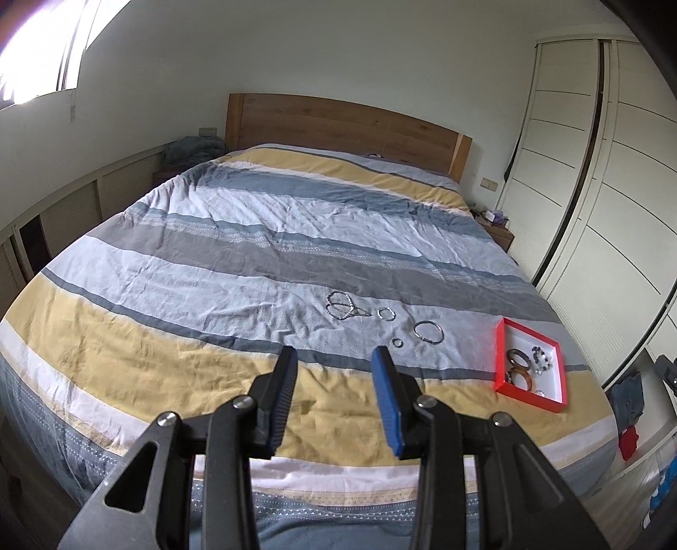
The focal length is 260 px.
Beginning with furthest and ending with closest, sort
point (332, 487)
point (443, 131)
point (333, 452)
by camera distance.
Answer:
point (443, 131), point (333, 452), point (332, 487)

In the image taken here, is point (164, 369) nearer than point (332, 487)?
No

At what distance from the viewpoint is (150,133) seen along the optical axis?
1.25 metres

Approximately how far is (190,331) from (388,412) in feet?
1.41

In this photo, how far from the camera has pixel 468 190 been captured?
6.271ft

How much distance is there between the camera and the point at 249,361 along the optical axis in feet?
1.29

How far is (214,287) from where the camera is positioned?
0.51m

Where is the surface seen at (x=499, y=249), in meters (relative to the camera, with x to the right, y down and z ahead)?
(0.783, -0.169, 1.051)

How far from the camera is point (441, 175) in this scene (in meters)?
1.64

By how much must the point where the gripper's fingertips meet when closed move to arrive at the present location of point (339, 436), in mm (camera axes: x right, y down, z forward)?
(7, 176, 188)

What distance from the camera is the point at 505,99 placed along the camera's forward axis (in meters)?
1.37

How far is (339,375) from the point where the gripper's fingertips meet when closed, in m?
0.30

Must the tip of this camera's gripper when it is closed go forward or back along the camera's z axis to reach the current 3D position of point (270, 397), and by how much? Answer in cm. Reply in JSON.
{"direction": "back", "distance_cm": 5.1}

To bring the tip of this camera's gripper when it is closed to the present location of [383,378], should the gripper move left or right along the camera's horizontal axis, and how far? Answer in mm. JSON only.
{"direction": "right", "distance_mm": 19}

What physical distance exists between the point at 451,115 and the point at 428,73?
1.238 feet

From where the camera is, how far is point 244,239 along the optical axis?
0.69 m

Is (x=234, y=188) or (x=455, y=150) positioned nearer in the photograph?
(x=234, y=188)

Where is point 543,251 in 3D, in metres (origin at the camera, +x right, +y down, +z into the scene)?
(1.454, -0.236, 1.366)

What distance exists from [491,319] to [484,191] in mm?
1830

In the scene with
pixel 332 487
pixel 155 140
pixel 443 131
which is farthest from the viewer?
pixel 443 131

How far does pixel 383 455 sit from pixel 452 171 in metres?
2.03

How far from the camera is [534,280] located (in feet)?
4.78

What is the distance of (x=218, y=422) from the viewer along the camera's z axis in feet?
0.21

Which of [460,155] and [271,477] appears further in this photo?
[460,155]

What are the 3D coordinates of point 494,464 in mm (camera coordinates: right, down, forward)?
(46, 51, 50)

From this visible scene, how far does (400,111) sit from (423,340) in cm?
178.1

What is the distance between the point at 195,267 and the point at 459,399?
24.60 inches
